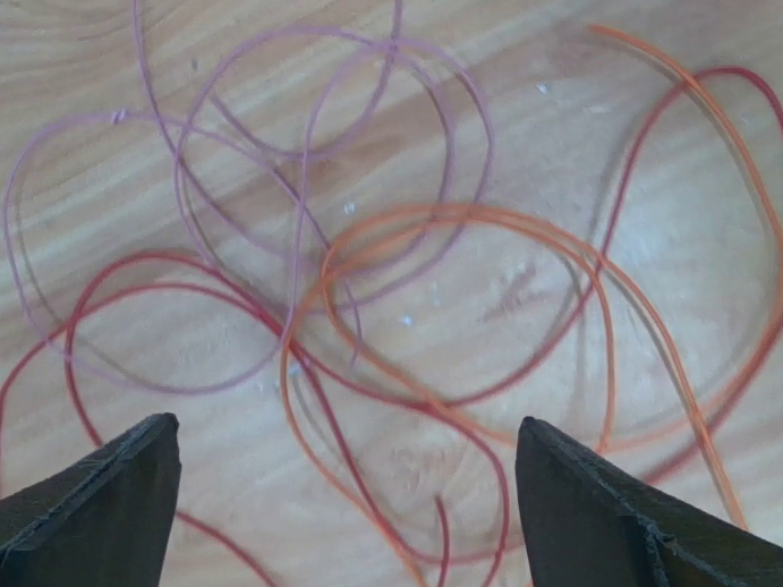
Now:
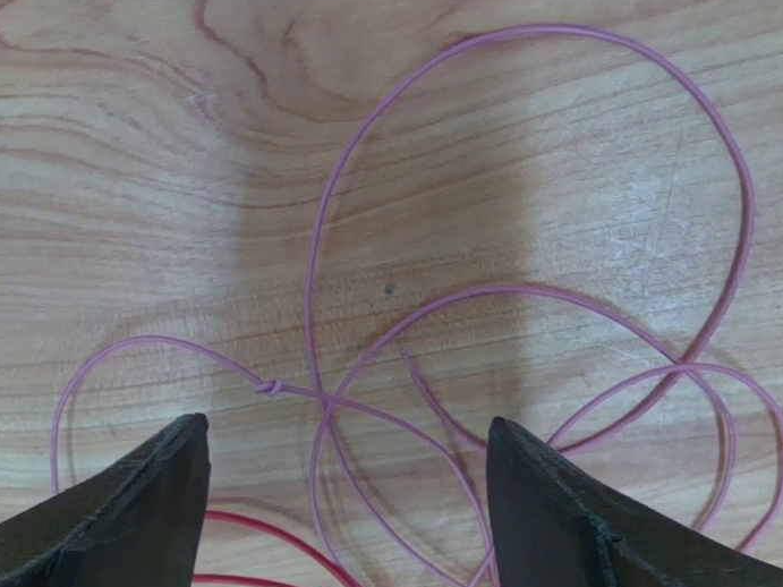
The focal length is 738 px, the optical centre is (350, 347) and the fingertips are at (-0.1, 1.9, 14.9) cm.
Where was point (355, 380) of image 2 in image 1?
[193, 130]
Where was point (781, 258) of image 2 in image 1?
out of view
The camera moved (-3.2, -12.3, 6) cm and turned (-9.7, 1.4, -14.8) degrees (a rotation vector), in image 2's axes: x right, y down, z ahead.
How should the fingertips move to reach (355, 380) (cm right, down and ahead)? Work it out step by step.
In image 1: (193, 130)
Lens distortion: small
With the camera's turn undone = (193, 130) rotated by (9.7, -1.4, 14.8) degrees = (244, -54)
Shift in y = -54 - 380 = -434 px
Pixels from centre = -54 - 347 = -401 px
Depth = (focal length * move down - pixels from centre * move ahead) / shift = (738 * (-12.3) - (-401) * 6) / (-434) = (-9077.4 - (-2406)) / (-434) = -6671.4 / (-434) = 15.4 cm
Right of the camera = (x - centre x) * depth / focal length = (355 - 350) * 15.4 / 738 = 0.1 cm
Down from the camera = (y - centre y) * depth / focal length = (380 - 347) * 15.4 / 738 = 0.7 cm
Offset = (right, down, depth) - fingertips = (0.1, 0.7, 15.4) - (-0.1, 1.9, 14.9) = (0.2, -1.2, 0.5) cm
If I closed now, would that point be between the fingertips? maybe
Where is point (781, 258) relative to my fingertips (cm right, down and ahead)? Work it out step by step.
In image 1: out of view, so can't triangulate
Depth: about 13.8 cm
Right of the camera = (x - centre x) * depth / focal length = (781 - 350) * 13.8 / 738 = 8.1 cm
Down from the camera = (y - centre y) * depth / focal length = (258 - 347) * 13.8 / 738 = -1.7 cm
Offset = (right, down, depth) - fingertips = (8.1, -1.7, 13.8) - (-0.1, 1.9, 14.9) = (8.2, -3.6, -1.1) cm
If I closed now, would that point be between the fingertips? no
